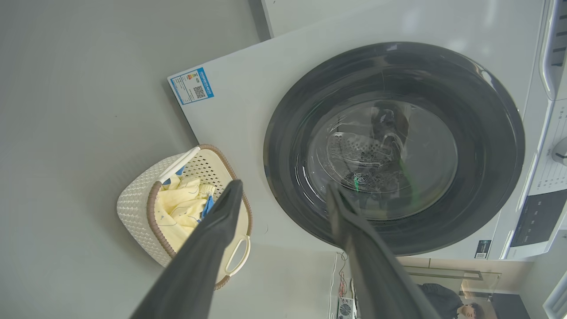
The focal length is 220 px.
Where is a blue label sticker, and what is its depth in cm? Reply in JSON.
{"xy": [189, 83], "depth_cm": 49.7}
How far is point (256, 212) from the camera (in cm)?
66.1
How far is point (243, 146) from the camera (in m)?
0.544
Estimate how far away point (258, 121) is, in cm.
49.3
